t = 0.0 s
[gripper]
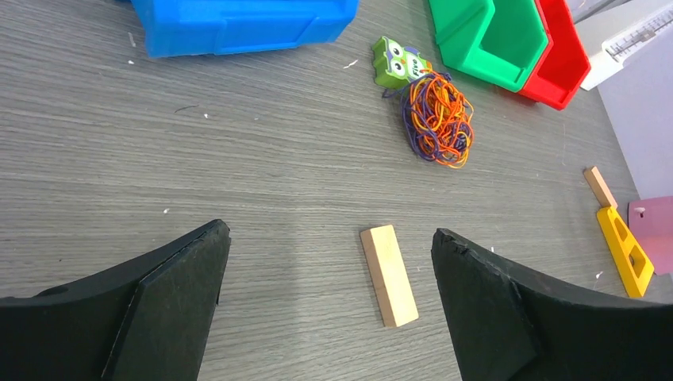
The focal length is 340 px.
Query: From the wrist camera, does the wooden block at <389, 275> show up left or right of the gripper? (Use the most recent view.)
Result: Right
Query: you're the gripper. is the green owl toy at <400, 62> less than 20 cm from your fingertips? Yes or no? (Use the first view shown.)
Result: No
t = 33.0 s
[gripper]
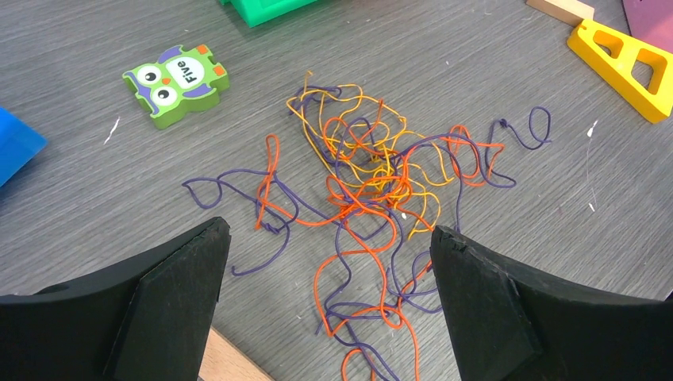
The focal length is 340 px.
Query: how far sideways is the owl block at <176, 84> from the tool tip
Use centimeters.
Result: Left: 12.2 cm
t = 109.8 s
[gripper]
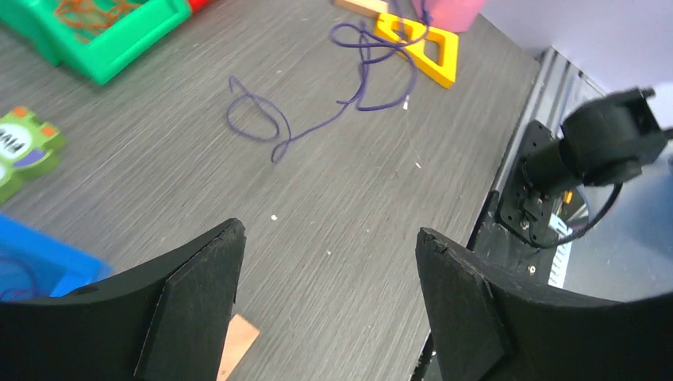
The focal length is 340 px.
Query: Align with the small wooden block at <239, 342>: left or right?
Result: Left
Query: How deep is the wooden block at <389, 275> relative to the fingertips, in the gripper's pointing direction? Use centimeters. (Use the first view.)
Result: Around 3.7 cm
